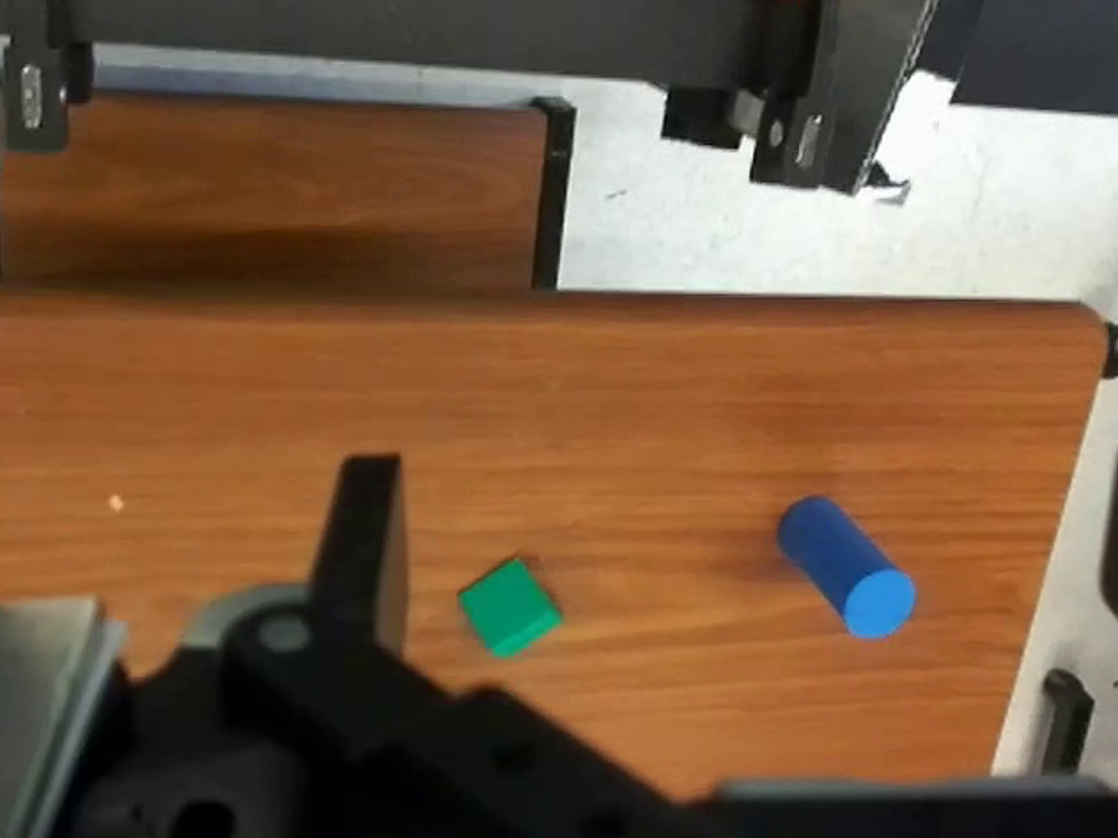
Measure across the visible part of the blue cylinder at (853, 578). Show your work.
Real span ≈ 6.7 cm
Edges: (786, 512), (899, 624)
Apparent span = √((899 - 786)² + (624 - 512)²) = 159 px
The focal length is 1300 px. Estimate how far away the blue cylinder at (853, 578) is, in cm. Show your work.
Depth = focal length × real span / apparent span = 1300 × 6.7 / 159 = 54.8 cm
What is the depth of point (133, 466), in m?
0.473
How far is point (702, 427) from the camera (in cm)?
52.2
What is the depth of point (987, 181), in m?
1.353
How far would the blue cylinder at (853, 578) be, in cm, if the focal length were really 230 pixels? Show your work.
Depth = focal length × real span / apparent span = 230 × 6.7 / 159 = 9.7 cm
